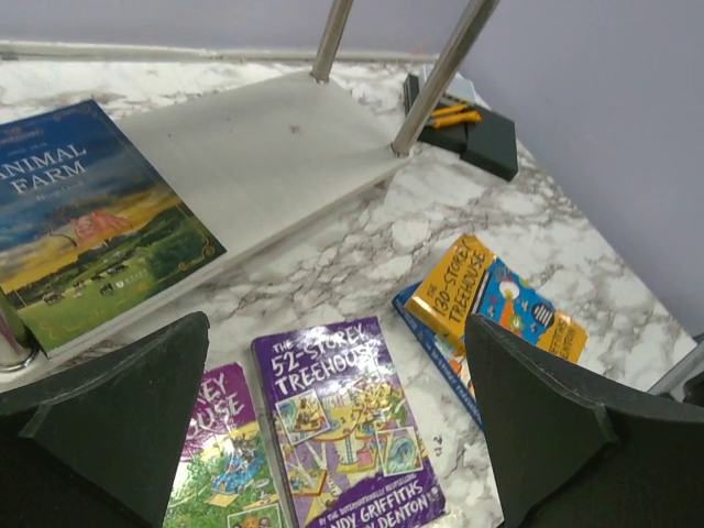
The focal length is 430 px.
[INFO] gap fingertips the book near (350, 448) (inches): 10.6
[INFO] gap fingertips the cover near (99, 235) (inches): 10.9
